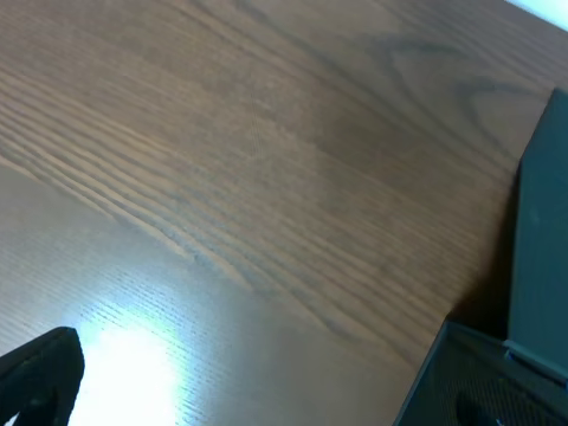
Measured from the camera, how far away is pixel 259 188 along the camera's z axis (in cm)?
34.9

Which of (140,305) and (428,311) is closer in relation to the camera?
(140,305)

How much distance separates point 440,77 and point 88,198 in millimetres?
345

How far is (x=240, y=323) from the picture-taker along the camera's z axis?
34.0cm

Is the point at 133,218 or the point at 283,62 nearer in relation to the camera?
the point at 133,218

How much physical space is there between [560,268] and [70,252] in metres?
0.414

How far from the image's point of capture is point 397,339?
352 mm

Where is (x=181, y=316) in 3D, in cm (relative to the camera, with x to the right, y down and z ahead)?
(-9.2, 9.2, 33.5)

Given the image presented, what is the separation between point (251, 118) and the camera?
1.154 ft

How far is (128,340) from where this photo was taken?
1.082 feet

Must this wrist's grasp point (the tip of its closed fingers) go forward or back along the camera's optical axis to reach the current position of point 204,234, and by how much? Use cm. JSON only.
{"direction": "forward", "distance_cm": 24.7}

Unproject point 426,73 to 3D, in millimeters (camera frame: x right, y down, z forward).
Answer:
(132, -130, 370)

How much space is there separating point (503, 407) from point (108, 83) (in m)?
0.370

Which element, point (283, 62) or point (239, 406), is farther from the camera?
point (283, 62)

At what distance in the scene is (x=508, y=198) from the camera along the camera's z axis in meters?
0.370

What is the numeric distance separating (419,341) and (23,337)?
35.4 cm

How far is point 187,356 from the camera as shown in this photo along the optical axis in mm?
334

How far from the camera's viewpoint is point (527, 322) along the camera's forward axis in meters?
0.288

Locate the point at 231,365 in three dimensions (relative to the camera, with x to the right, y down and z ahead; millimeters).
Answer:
(-47, 135, 337)

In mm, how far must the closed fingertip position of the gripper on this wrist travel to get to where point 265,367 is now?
266

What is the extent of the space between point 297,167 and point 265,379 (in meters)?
0.191

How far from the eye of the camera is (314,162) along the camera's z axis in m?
0.355

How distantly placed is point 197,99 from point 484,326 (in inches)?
13.10

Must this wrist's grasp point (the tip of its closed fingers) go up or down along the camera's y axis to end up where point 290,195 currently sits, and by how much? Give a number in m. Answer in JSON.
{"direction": "up", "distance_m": 0.049}

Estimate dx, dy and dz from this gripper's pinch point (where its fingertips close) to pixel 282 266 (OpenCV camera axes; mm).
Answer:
(6, 14, 251)
